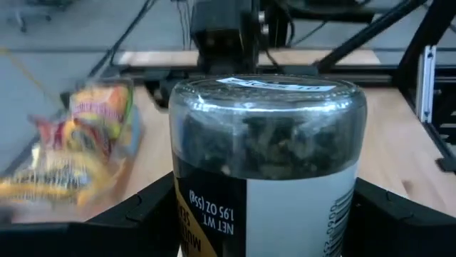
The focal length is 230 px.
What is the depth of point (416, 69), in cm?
49.2
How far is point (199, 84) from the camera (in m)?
0.073
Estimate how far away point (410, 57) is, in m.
0.483
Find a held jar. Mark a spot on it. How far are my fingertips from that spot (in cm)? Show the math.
Where the fingertips would meet: at (251, 171), depth: about 11.0 cm
Held jar: at (267, 168), depth: about 5.7 cm
Ahead = object depth - fingertip depth = 5.7 - 11.0 = -5.3 cm
Right of the fingertips: about -0.1 cm
Down from the fingertips: about -1.0 cm
Straight-line distance = sqrt(ahead^2 + right^2 + down^2) = sqrt((-5.3)^2 + (-0.1)^2 + (-1.0)^2) = 5.4 cm
